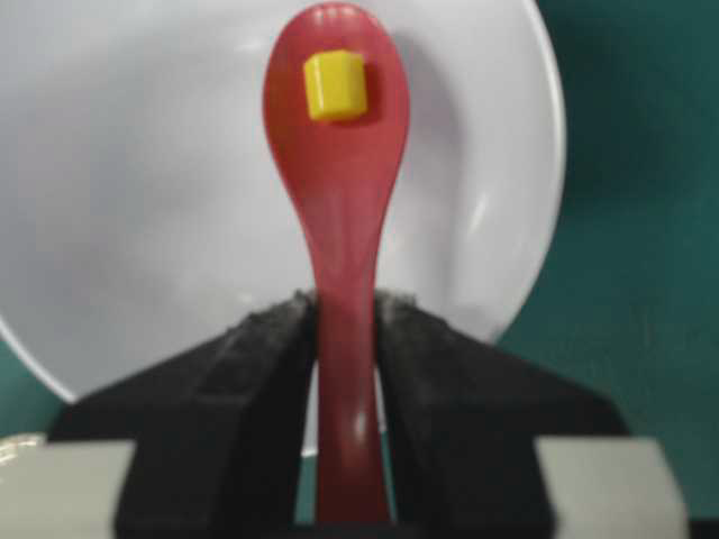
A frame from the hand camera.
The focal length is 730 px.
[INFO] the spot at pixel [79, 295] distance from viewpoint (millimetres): 202
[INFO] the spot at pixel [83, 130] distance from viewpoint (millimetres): 207
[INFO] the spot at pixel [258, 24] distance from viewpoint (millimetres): 216
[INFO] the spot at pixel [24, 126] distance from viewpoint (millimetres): 194
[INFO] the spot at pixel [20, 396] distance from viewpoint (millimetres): 248
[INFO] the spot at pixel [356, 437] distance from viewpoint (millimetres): 152
